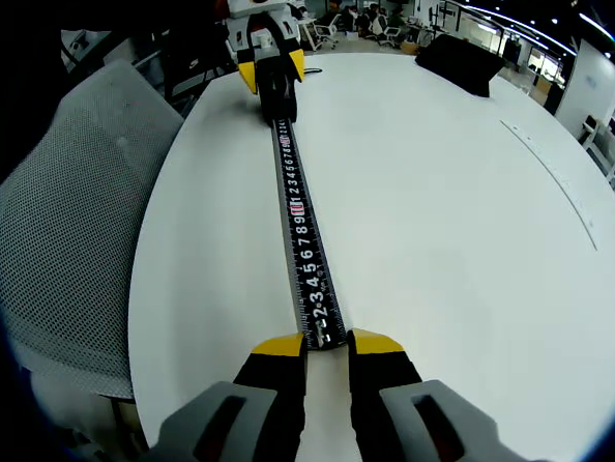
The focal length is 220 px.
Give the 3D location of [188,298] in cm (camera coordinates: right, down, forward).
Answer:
(-9.4, 5.3, 14.9)

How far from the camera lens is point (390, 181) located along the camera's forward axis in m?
0.190

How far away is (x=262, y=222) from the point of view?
180 millimetres

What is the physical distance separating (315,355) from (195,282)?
10.8 centimetres

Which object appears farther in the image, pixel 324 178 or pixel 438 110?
pixel 438 110

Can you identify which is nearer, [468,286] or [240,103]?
[468,286]

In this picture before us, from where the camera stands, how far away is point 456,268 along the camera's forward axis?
13.8 centimetres

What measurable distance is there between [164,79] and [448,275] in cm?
138.4

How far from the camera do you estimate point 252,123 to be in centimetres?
27.4

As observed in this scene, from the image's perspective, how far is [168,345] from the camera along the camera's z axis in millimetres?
129

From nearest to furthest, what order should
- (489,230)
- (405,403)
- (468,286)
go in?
(405,403) → (468,286) → (489,230)

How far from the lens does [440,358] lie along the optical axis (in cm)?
10.7

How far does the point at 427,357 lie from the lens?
0.360 ft

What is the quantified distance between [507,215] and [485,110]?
0.978 feet

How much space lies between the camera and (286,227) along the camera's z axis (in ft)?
0.545

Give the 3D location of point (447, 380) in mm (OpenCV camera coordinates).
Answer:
(90, 100, 97)

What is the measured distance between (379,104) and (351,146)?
127 mm

